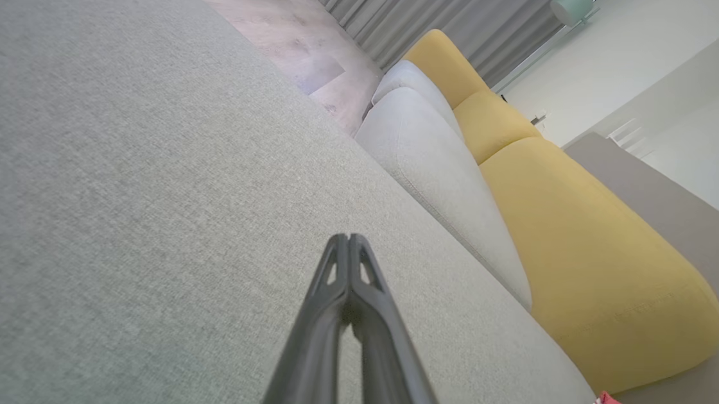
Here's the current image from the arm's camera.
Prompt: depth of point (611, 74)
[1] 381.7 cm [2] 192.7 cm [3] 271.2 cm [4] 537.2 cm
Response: [2] 192.7 cm

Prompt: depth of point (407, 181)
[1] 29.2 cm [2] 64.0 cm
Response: [2] 64.0 cm

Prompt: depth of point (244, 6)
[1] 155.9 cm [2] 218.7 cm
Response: [1] 155.9 cm

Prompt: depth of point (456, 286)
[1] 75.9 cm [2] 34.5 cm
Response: [2] 34.5 cm

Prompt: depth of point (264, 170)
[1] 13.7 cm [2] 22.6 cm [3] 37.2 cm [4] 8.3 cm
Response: [2] 22.6 cm

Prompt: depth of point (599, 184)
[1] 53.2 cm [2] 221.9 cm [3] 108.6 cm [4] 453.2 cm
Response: [3] 108.6 cm

